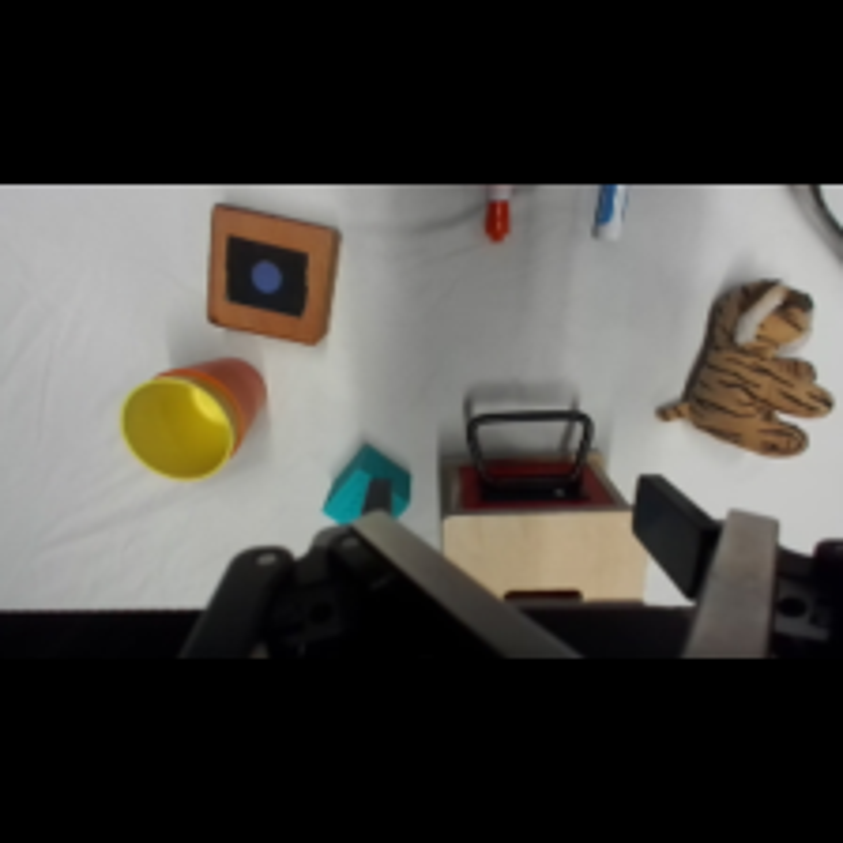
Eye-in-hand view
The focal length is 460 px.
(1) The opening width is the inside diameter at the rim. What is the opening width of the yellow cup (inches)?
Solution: 3.0
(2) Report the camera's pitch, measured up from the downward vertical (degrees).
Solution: 20
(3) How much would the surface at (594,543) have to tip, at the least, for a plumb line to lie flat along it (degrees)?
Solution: 87
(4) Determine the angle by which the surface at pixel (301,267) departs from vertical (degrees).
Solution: 90
